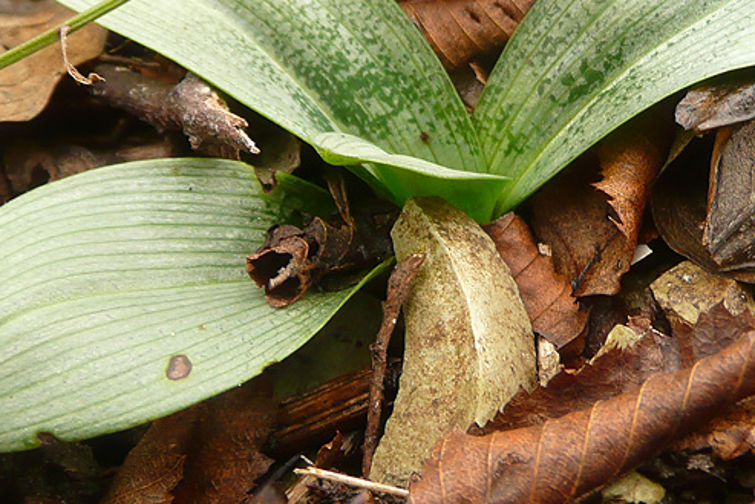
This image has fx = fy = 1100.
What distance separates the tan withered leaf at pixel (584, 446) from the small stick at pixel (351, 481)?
3 cm
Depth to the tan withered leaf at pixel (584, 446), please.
13 cm
